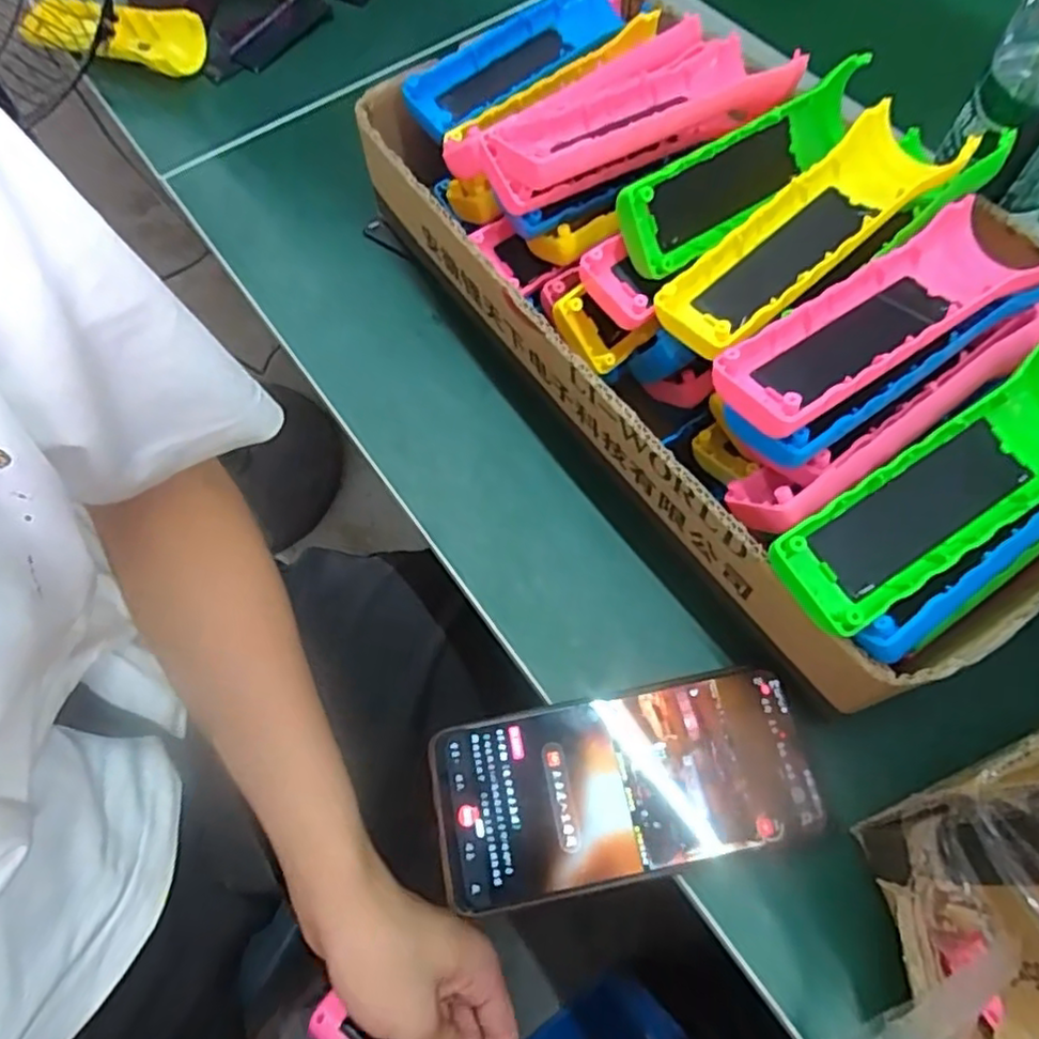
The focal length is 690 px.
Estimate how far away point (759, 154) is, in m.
0.31
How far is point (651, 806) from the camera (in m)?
0.30
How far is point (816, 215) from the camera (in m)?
0.29
